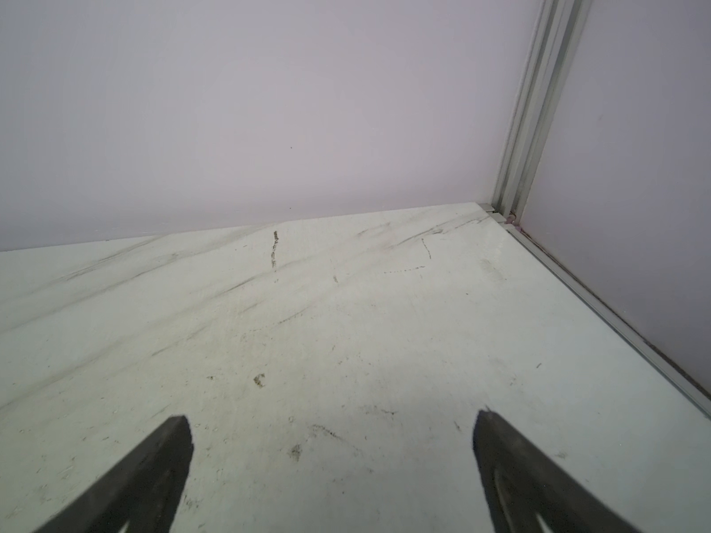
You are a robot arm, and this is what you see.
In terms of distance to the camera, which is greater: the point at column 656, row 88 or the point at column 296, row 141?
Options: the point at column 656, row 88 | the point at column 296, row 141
the point at column 296, row 141
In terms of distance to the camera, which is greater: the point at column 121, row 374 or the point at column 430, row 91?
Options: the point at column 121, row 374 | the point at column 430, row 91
the point at column 430, row 91
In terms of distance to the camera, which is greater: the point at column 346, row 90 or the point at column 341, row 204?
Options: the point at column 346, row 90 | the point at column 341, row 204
the point at column 341, row 204
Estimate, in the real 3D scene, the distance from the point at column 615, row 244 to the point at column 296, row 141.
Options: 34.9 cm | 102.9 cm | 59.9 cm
34.9 cm
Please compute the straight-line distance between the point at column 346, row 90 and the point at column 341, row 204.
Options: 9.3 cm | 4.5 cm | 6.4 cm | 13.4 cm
13.4 cm
